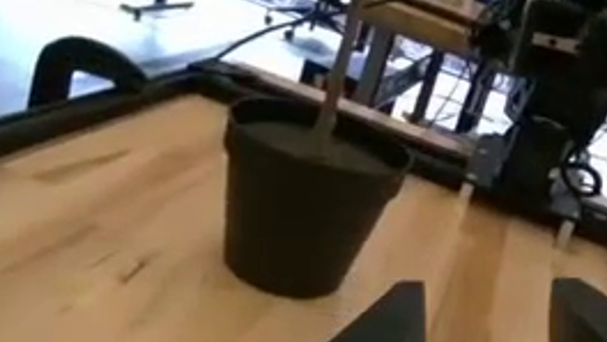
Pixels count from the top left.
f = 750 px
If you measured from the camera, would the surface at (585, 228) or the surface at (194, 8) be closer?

The surface at (585, 228).

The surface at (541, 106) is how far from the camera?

70.4 cm.

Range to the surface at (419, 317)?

9.2 cm.

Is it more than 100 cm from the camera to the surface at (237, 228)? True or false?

False.

